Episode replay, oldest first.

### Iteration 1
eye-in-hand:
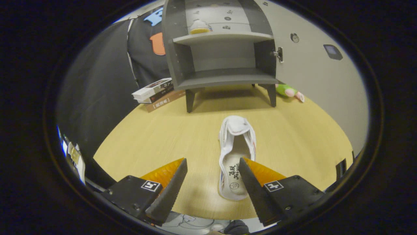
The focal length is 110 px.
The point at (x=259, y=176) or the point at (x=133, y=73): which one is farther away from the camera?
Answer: point at (x=133, y=73)

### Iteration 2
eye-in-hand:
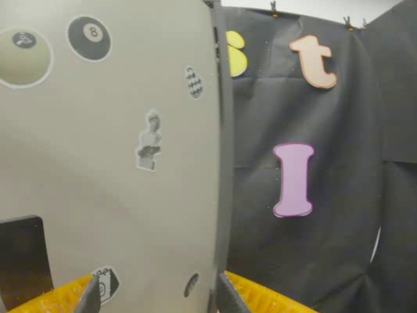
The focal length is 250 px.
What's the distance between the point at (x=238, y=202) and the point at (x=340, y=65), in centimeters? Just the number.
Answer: 87.3
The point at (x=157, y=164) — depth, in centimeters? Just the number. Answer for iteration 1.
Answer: 20.0

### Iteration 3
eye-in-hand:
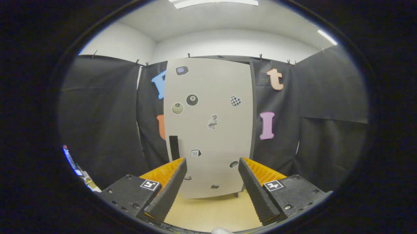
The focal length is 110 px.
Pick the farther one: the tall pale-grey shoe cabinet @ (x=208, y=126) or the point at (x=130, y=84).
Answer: point at (x=130, y=84)
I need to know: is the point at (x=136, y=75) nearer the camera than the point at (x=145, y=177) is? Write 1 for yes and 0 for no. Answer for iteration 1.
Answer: 0
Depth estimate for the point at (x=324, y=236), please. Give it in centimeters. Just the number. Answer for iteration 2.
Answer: 97.4
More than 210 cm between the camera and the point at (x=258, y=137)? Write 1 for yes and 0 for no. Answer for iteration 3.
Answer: 0
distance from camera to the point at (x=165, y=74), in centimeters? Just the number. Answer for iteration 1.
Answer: 69.4
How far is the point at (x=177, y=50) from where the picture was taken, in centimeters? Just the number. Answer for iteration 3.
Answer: 110.1
